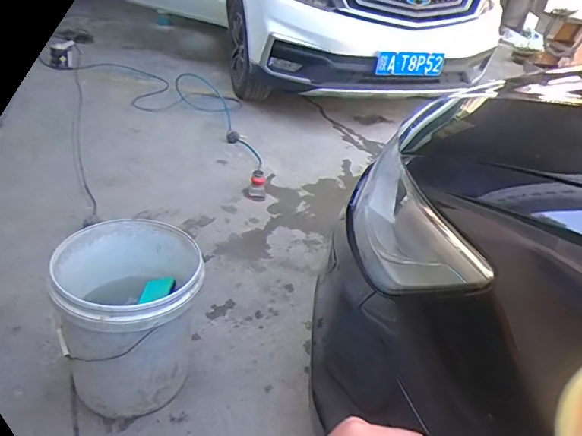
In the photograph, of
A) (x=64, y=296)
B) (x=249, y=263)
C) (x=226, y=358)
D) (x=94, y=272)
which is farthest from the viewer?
(x=249, y=263)

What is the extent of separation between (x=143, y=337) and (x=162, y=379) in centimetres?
18.1

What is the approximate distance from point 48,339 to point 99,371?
35.4cm

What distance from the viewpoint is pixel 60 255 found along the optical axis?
1030mm

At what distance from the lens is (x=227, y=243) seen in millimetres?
1754

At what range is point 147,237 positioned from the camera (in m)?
1.108

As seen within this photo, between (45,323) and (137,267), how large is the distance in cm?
44.1

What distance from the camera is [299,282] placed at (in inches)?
63.41

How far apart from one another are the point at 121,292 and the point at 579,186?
1.026 metres

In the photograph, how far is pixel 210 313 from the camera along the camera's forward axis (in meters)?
1.407

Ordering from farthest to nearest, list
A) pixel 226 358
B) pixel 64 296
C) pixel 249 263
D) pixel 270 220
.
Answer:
pixel 270 220 > pixel 249 263 > pixel 226 358 > pixel 64 296

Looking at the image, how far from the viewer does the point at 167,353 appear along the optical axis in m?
1.013

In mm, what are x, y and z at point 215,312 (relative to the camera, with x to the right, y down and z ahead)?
(-240, 300, 1412)

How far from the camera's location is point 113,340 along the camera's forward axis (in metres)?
0.896

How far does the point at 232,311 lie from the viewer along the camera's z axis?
1.438 meters

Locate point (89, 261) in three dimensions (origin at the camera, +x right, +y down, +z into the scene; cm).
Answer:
(-49.3, 10.7, 108.8)

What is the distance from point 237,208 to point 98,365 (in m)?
1.209

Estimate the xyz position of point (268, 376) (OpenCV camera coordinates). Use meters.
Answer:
(-0.063, 0.443, 1.244)

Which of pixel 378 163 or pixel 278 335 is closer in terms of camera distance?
pixel 378 163

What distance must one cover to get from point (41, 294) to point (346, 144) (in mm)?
1973

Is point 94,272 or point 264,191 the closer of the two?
point 94,272

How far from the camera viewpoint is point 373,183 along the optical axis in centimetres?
85.2

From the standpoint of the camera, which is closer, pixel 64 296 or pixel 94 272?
pixel 64 296
